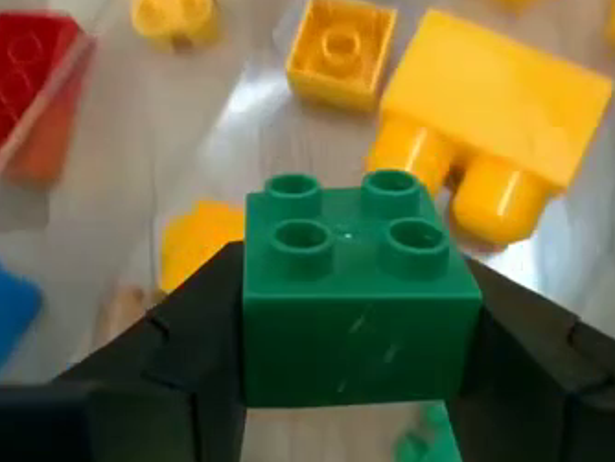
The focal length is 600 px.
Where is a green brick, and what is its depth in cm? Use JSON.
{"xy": [354, 284], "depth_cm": 7.9}
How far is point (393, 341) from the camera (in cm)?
8.0
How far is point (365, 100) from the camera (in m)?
0.210
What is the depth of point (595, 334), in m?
0.071
